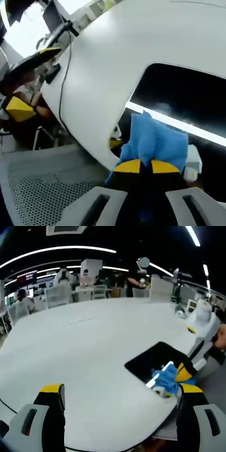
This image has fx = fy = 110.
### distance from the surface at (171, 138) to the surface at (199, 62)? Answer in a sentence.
A straight line from the surface at (171, 138) to the surface at (199, 62) would be 0.134 m long.

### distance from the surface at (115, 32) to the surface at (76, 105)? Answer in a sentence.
The Euclidean distance from the surface at (115, 32) to the surface at (76, 105) measures 0.259 m.

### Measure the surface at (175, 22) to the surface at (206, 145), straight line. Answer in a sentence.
Taking depth into account, the surface at (175, 22) and the surface at (206, 145) are 0.287 m apart.

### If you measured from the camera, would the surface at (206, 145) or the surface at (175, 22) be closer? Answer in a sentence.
When the surface at (206, 145) and the surface at (175, 22) are compared by distance to the camera, the closer is the surface at (206, 145).

